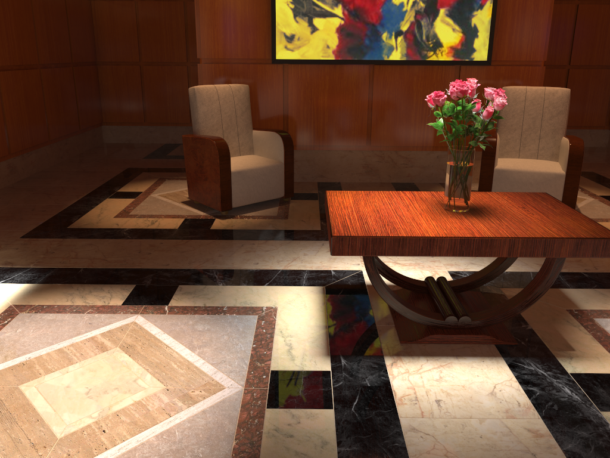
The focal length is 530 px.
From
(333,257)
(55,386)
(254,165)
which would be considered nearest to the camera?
(55,386)

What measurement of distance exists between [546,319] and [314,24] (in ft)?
10.7

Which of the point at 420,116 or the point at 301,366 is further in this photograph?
the point at 420,116

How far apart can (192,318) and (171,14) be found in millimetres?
5378

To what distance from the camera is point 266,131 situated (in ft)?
14.8

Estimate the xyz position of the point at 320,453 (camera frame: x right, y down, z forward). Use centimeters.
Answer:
(5, 79, 169)

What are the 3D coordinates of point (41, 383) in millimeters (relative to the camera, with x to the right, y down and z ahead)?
(-1018, 678, 2043)

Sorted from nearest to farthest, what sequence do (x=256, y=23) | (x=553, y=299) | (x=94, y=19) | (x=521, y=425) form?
(x=521, y=425), (x=553, y=299), (x=256, y=23), (x=94, y=19)

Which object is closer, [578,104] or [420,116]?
[420,116]

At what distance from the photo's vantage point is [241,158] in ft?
14.2

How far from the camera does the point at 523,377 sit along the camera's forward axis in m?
2.10

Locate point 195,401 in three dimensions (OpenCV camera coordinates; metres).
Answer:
(-0.40, 0.71, 1.94)

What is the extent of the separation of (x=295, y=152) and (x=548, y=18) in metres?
2.61

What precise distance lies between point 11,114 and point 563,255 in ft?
16.0

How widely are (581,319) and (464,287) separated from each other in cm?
56

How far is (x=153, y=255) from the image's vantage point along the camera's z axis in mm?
3321

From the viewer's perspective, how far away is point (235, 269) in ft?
10.2

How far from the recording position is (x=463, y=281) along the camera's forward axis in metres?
2.72

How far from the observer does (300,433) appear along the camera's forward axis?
1.78m

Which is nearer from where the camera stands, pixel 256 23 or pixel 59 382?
pixel 59 382

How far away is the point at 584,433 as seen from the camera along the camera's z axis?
1792 millimetres

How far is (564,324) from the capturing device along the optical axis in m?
2.51

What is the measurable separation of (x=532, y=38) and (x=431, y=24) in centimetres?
95
